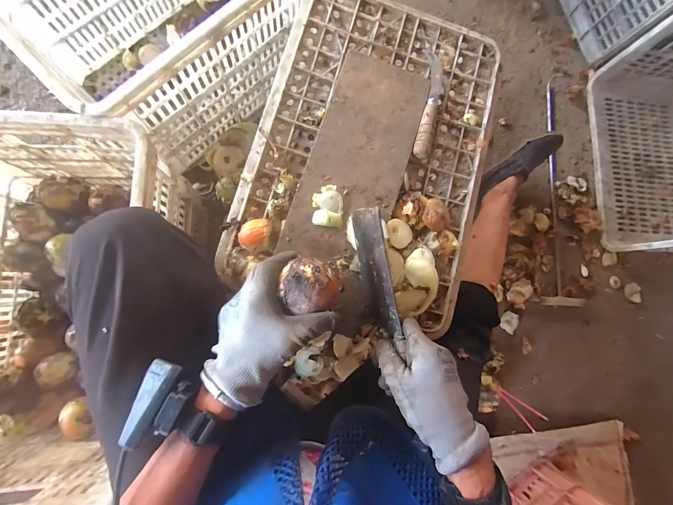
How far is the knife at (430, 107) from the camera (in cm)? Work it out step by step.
Edge pixels: (435, 55), (422, 160)
Actual size across the view ~ 16.5 cm
Size in pixels = sqrt((435 - 422)**2 + (160 - 55)**2) = 106 px
Focal length ~ 300 px
Distance from the camera = focal length * actual size / size in pixels = 300 * 16.5 / 106 = 46.7 cm
